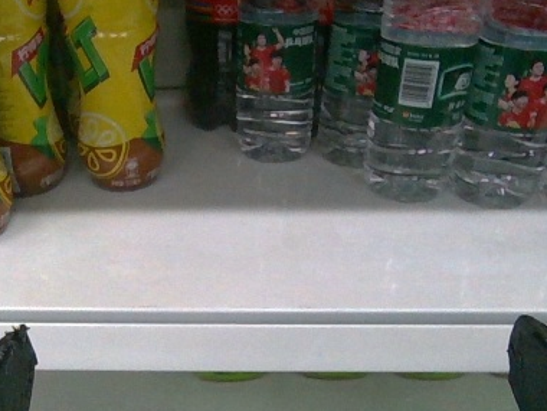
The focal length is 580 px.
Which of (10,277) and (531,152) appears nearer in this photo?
(10,277)

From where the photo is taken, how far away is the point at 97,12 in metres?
0.365

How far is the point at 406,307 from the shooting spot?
0.337 metres

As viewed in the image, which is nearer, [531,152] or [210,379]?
[531,152]

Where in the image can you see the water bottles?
(434, 51)

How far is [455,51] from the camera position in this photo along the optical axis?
15.36 inches

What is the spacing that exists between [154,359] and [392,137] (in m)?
0.228

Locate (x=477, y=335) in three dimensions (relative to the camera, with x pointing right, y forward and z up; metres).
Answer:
(0.115, 0.337, -0.074)

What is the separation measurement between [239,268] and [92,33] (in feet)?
0.593

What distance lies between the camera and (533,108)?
39.9 cm

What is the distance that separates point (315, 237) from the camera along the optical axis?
400 mm

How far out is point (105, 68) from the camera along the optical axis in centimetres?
38.7

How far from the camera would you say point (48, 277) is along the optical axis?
0.339 m

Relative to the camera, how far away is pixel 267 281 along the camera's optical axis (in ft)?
1.156

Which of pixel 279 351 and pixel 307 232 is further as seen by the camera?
pixel 307 232

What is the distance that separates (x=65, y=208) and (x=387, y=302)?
9.30 inches

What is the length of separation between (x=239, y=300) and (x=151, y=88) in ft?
0.589

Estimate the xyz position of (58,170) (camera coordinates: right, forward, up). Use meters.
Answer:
(-0.166, 0.433, 0.027)
